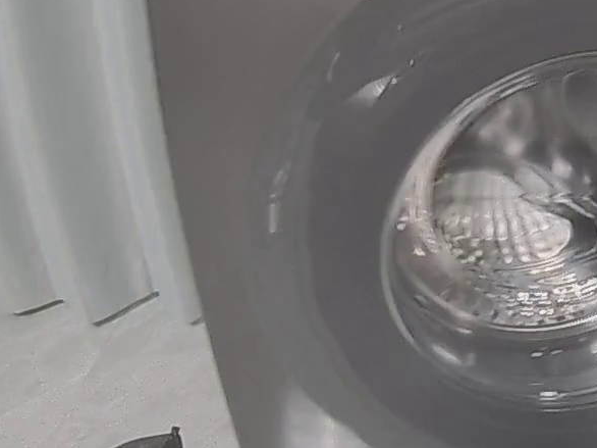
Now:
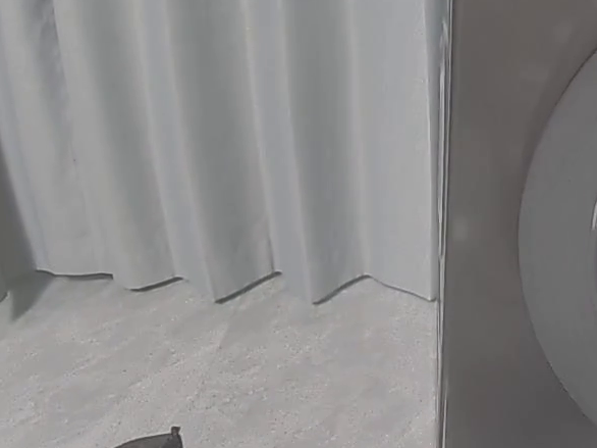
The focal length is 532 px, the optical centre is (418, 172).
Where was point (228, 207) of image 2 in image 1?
[94, 229]
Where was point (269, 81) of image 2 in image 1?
[120, 97]
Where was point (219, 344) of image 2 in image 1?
[87, 371]
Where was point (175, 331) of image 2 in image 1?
[48, 357]
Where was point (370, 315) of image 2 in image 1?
hidden
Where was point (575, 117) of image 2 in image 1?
[284, 148]
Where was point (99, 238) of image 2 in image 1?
out of view
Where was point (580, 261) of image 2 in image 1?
[337, 311]
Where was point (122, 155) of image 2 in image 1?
out of view
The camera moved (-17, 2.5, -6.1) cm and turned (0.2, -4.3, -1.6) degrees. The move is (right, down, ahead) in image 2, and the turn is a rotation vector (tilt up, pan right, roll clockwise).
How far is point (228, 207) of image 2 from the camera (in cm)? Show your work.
Same point in image 1: (94, 229)
Lens distortion: too large to triangulate
Estimated depth ≈ 100.4 cm
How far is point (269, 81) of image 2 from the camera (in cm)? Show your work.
Same point in image 1: (120, 97)
Lens distortion: too large to triangulate
Estimated depth ≈ 91.0 cm
